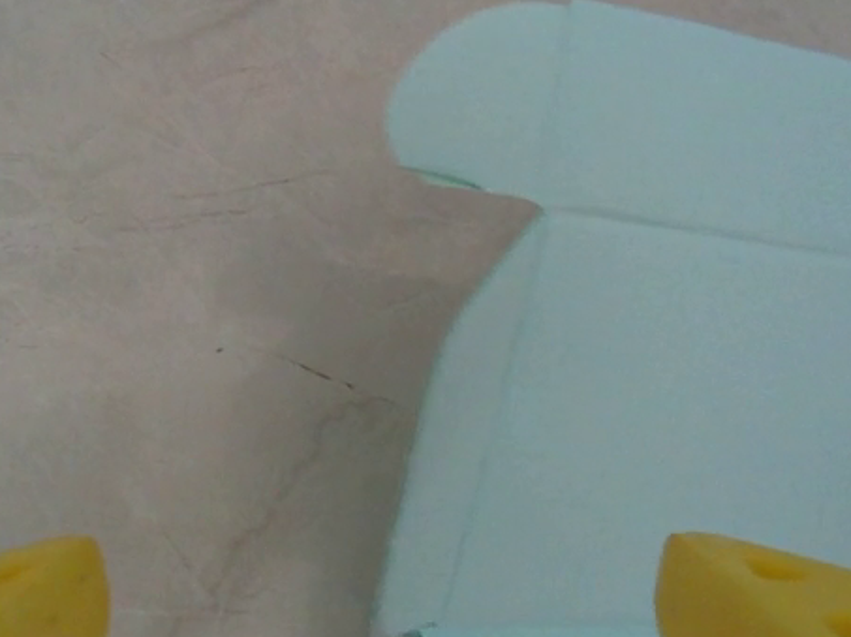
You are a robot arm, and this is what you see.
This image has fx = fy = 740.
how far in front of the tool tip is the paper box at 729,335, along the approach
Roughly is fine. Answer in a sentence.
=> Moving straight along its axis, the tool tip reaches the level of the paper box at 729,335 after 8 cm.
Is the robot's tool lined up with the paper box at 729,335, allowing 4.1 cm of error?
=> no
